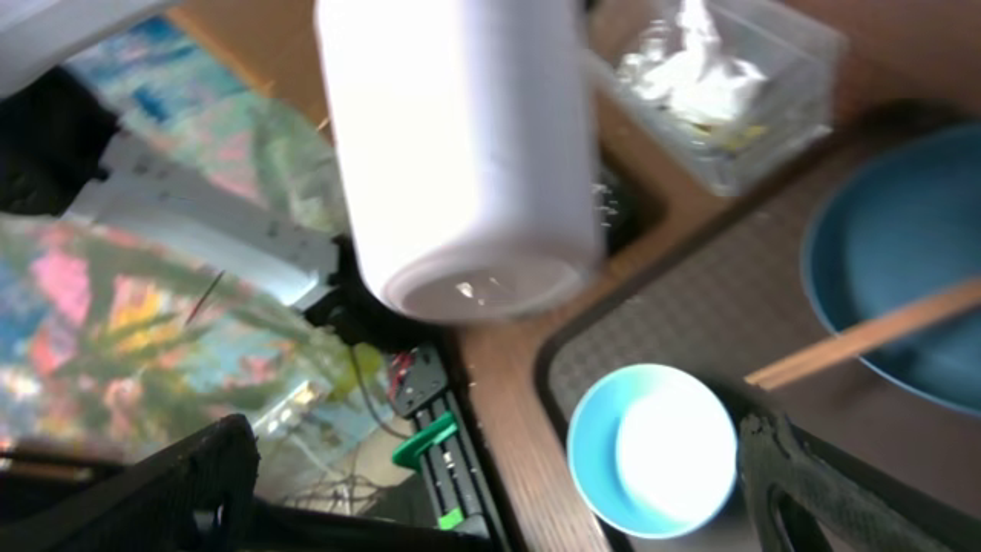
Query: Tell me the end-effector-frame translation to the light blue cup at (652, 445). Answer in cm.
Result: 13.1 right, 21.8 down and 23.3 forward
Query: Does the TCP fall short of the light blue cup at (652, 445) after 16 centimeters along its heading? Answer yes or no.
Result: yes
